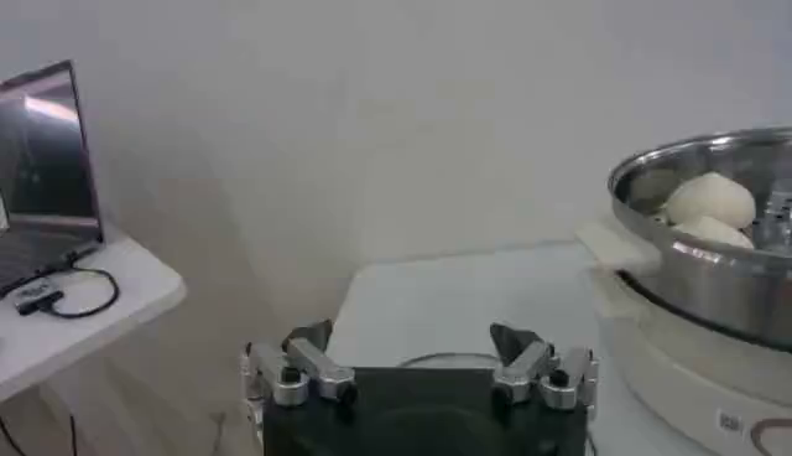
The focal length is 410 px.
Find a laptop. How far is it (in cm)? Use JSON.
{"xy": [51, 226], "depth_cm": 67.9}
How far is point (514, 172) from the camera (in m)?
0.71
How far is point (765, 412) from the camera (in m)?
0.31
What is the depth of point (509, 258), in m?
0.74
